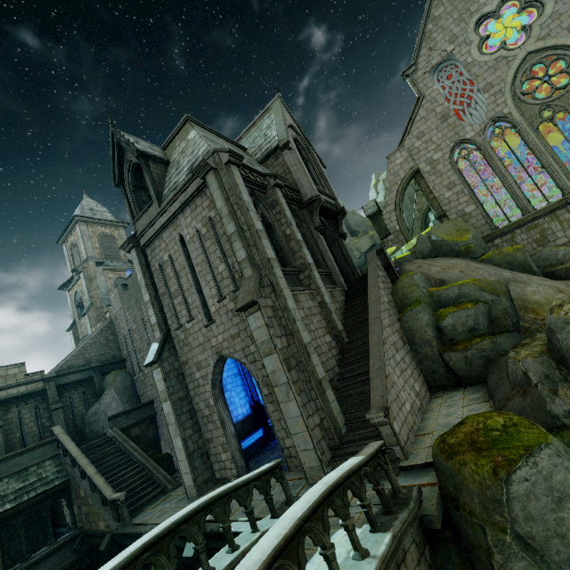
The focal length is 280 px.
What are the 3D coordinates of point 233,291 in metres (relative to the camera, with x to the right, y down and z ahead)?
(-2.12, 0.28, 11.82)

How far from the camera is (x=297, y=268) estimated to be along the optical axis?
13508mm

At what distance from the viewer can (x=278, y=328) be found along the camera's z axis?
33.0 feet

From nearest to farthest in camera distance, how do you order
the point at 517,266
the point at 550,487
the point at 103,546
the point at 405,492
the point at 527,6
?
the point at 550,487, the point at 405,492, the point at 103,546, the point at 517,266, the point at 527,6

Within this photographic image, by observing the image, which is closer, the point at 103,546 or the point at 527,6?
the point at 103,546

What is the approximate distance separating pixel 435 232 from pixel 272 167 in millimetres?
11534

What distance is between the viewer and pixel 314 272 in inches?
535

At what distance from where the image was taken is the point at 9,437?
55.5ft

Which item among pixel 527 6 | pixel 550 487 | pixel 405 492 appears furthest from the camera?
pixel 527 6

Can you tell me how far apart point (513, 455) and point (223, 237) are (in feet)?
36.2

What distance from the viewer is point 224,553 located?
6004 mm

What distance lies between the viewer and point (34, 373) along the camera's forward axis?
18875 millimetres

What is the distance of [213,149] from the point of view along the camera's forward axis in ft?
39.1

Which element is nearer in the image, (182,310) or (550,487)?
(550,487)

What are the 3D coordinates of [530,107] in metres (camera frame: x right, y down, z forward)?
(15.85, -11.48, 18.41)

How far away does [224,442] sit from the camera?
40.8 ft

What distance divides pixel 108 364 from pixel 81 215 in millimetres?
19386

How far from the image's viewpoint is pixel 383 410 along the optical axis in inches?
309

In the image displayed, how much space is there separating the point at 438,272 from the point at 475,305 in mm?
3704

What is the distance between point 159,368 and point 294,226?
926 centimetres

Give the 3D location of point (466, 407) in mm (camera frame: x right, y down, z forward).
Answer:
(5922, 4001, 9312)

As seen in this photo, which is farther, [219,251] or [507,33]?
[507,33]

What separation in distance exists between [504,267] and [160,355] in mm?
18325
